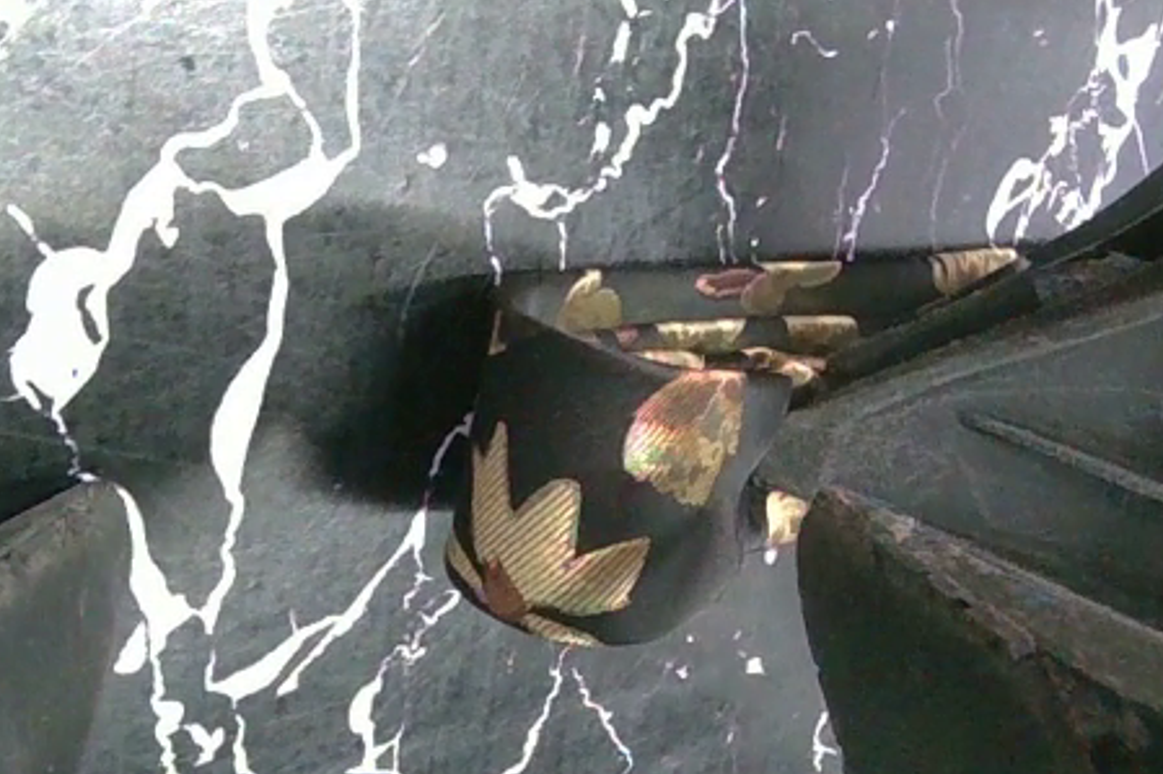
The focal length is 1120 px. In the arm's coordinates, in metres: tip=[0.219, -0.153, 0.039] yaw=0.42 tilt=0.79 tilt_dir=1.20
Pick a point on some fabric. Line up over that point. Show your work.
Fabric: at (669, 387)
Going straight down, the gripper lands at: (354, 438)
Error right in the picture ≈ 0.022 m
Error up in the picture ≈ 0.018 m
Picture right, in the arm's axes = (cos(yaw), sin(yaw)) = (cos(0.42), sin(0.42)) = (0.913, 0.408)
Picture up, in the arm's axes = (-sin(yaw), cos(yaw)) = (-0.408, 0.913)
Move = error right × picture right + error up × picture up = 0.022 × (0.913, 0.408) + 0.018 × (-0.408, 0.913) = (0.013, 0.025) m
Goal = tip + move = (0.219, -0.153) + (0.013, 0.025) = (0.232, -0.128) m
Distance to move = √(0.013² + 0.025²) = 0.028 m
Lined up to begin with (within 0.02 m)? 0.028 ≥ 0.02, so no
